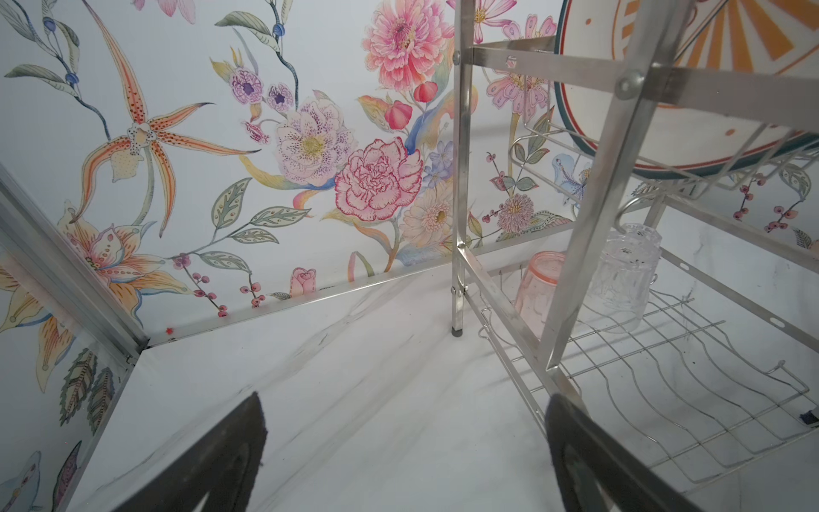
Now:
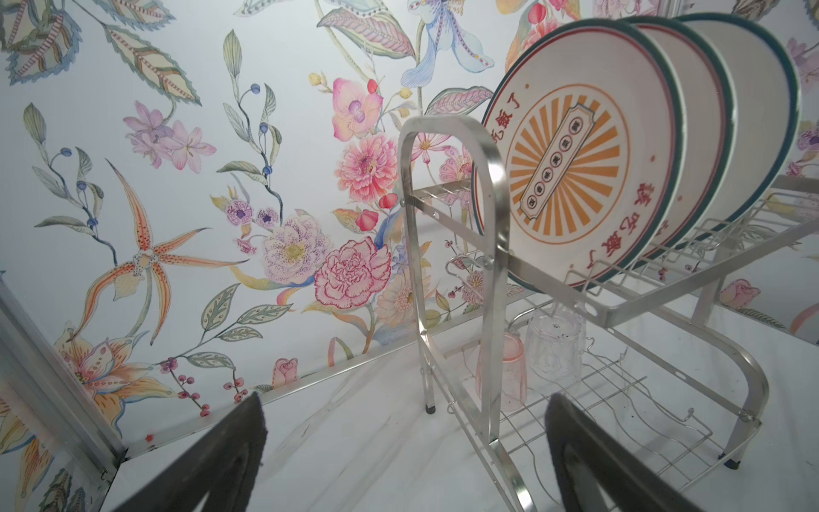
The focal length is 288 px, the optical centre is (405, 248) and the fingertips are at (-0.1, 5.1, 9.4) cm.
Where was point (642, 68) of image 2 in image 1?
out of view
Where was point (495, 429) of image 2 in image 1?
[559, 349]
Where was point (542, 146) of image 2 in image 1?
out of view
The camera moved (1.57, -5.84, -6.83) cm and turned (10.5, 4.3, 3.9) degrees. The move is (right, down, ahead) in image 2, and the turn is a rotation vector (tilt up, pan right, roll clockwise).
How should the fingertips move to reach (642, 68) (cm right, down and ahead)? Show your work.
Match in image 1: out of view, so can't triangulate
Estimated depth ≈ 17.7 cm
Right of the camera ≈ 14.6 cm
Down from the camera ≈ -10.4 cm
From the fingertips = (right, down, depth) - fingertips = (14.6, -10.4, 17.7) - (-0.1, 5.1, 9.4) = (14.7, -15.5, 8.3) cm
Would the fingertips close on that exact spot? no
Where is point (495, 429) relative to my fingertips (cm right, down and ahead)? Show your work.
Match in image 1: (559, 349)
Lens distortion: small
Corrected for the turn = (559, 349) rotated by (-10.5, -4.3, -3.9) degrees = (552, 397)
Shift in x = 552 - 495 = 57 px
Pixels from centre = 552 - 405 = 147 px
Depth = (focal length · move right - pixels from centre · move ahead) / shift = (288 · 1.57 - 147 · (-6.83)) / 57 = (452.16 - (-1004.01)) / 57 = 1456.17 / 57 = 25.5 cm
Right of the camera ≈ 7.9 cm
Down from the camera ≈ 15.0 cm
From the fingertips = (right, down, depth) - fingertips = (7.9, 15.0, 25.5) - (-0.1, 5.1, 9.4) = (8.0, 9.9, 16.1) cm
Would the fingertips close on that exact spot? no
